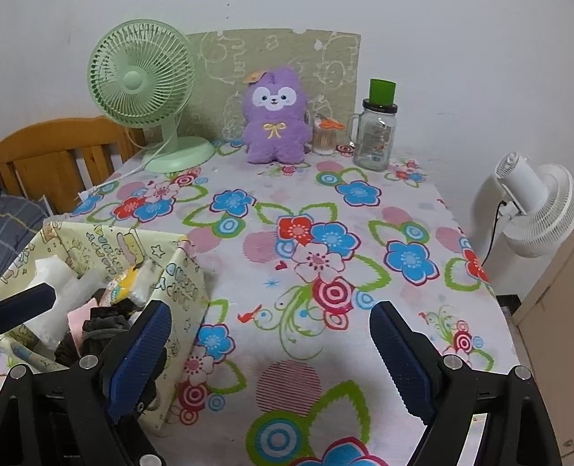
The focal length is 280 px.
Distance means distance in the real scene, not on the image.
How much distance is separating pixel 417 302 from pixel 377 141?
13.43 inches

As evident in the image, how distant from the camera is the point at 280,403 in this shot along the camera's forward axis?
0.688 feet

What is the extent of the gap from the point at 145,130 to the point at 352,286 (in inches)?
26.83

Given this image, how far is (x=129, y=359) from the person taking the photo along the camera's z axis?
0.073 meters

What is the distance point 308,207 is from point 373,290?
180 millimetres

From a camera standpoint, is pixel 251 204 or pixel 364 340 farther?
pixel 251 204

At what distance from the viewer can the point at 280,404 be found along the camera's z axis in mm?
209

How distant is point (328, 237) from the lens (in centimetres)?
38.5

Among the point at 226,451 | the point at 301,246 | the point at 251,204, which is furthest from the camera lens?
the point at 251,204

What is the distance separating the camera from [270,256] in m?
0.352

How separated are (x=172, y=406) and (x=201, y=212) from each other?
11.67 inches

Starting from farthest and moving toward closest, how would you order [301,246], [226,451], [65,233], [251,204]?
1. [251,204]
2. [301,246]
3. [65,233]
4. [226,451]

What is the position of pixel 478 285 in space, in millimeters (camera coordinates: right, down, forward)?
(267, 72, 313)

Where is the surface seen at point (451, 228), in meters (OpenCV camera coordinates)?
(0.280, -0.008, 0.411)

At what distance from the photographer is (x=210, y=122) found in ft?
2.143

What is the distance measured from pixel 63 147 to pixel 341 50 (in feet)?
2.827

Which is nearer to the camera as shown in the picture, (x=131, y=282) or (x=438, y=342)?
(x=131, y=282)

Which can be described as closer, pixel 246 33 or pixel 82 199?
pixel 82 199

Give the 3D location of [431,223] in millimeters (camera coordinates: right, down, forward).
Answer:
(243, -16, 419)

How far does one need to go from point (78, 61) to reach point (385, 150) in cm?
85.2

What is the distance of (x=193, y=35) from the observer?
0.505 m

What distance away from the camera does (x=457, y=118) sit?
0.589 m

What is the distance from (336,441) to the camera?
18.0 cm
